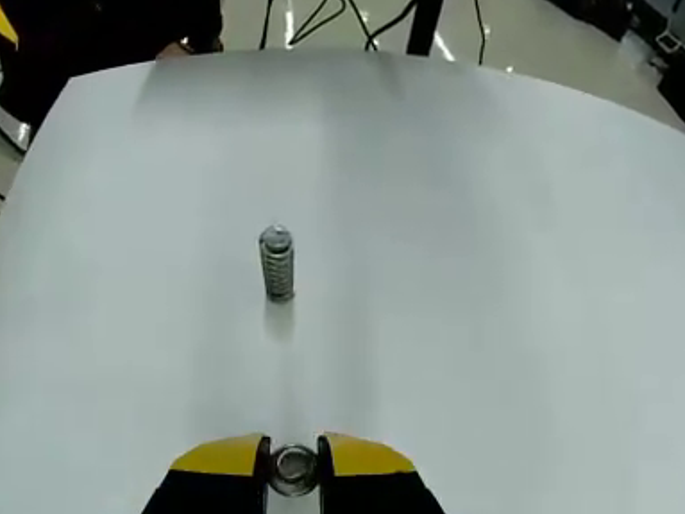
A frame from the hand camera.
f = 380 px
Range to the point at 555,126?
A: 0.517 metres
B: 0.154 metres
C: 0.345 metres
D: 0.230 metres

C

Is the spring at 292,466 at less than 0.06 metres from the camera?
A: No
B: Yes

A

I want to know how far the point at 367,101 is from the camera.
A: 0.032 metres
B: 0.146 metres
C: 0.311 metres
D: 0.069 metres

C

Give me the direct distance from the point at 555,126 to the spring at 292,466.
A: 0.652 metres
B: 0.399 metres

B

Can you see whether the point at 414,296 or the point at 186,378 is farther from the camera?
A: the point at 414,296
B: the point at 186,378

A

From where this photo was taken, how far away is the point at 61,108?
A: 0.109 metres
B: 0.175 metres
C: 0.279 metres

C

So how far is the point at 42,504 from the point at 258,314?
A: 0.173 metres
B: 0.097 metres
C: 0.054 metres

A

